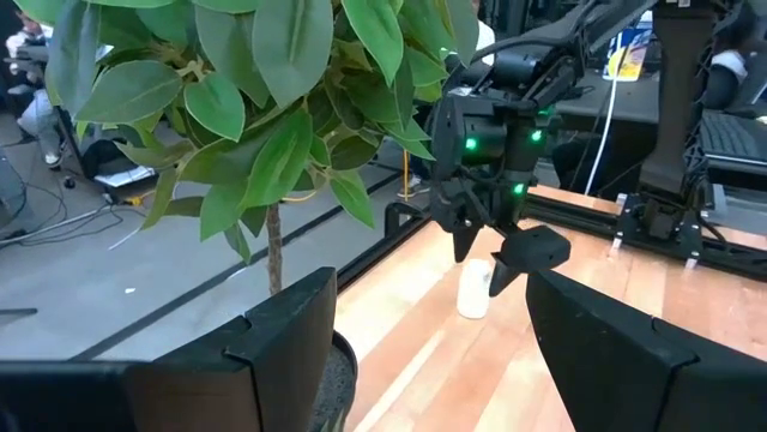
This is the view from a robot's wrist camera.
<question>Estimate how much forward motion is left before the fingertips come level with the plant pot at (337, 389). [millimetres] Number only.</question>
<answer>151</answer>
<question>Give the up/down error between the gripper's forward axis and the plant pot, measured in the wrist camera view. [millimetres]</question>
<answer>down by 179</answer>
<question>left or right to line up w/ the plant pot?</question>
<answer>left</answer>
